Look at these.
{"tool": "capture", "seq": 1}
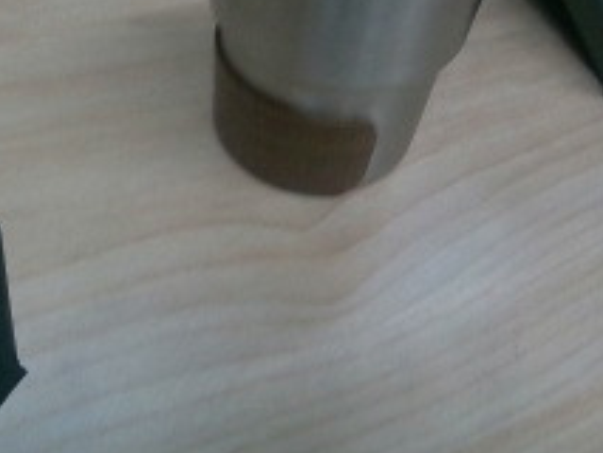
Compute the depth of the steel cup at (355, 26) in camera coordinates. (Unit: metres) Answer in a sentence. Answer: The steel cup at (355, 26) sits about 0.139 meters away.
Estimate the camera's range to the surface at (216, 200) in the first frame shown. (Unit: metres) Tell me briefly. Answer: Close to 0.186 meters.
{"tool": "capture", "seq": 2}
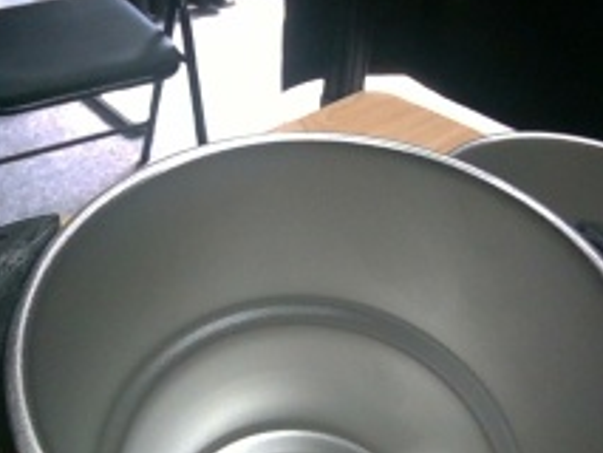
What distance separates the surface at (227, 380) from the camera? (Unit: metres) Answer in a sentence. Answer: I'd say 0.109 meters.
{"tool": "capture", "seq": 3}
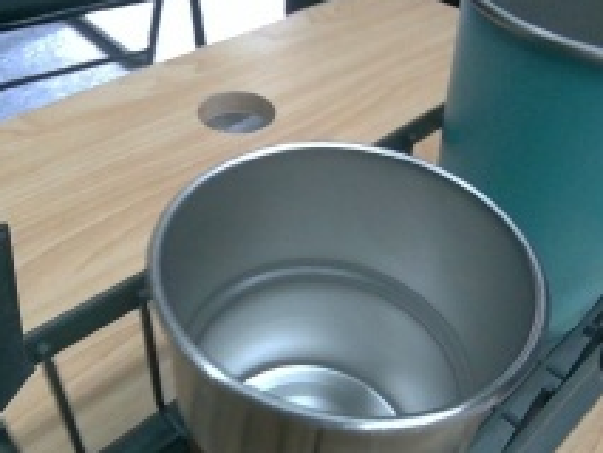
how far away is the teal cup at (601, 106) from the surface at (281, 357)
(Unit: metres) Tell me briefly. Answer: Just about 0.105 meters.
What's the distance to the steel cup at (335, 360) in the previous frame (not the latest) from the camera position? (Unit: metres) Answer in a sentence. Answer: Its depth is about 0.113 meters.
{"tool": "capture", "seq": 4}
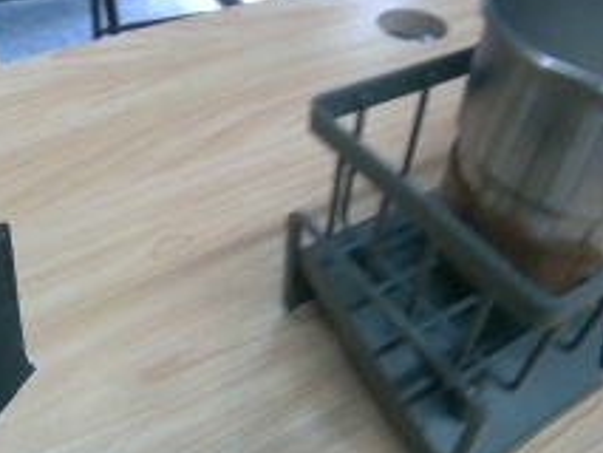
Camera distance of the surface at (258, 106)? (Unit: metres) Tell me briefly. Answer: 0.358 meters or so.
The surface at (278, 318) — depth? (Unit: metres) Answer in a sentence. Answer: That's 0.252 meters.
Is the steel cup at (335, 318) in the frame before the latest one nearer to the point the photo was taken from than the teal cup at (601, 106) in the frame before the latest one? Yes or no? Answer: no
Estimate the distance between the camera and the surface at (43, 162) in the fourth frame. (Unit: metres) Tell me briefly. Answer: Looks like 0.309 meters.
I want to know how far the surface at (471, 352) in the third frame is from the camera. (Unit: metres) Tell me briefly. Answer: 0.151 meters from the camera.
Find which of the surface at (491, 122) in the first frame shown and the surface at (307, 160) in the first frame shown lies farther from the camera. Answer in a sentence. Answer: I'd go with the surface at (491, 122) in the first frame shown.
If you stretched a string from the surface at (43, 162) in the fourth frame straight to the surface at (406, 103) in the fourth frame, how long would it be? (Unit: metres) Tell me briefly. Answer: Close to 0.209 meters.
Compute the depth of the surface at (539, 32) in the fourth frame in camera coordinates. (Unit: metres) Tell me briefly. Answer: Looks like 0.205 meters.
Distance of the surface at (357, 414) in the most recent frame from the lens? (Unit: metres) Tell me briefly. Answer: Around 0.224 meters.
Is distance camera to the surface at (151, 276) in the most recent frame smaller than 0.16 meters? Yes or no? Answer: no
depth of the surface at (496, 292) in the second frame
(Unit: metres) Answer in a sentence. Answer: It's roughly 0.096 meters from the lens.
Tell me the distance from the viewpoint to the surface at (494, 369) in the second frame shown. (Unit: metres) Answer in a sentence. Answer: I'd say 0.098 meters.
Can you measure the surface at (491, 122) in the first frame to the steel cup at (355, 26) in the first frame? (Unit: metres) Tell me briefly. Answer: Close to 0.099 meters.
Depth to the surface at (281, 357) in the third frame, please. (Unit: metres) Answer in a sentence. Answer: The depth is 0.180 meters.
